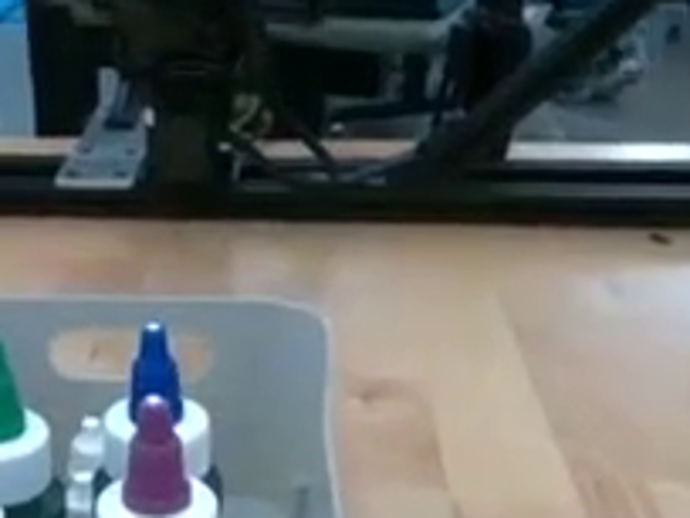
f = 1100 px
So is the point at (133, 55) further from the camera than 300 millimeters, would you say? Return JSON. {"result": true}
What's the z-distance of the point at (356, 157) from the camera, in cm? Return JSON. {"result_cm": 79.7}
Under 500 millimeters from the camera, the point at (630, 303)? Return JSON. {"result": false}
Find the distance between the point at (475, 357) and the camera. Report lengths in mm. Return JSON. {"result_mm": 551}
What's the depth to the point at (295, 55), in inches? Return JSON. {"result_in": 38.8}
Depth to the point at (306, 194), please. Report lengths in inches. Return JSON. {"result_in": 28.1}
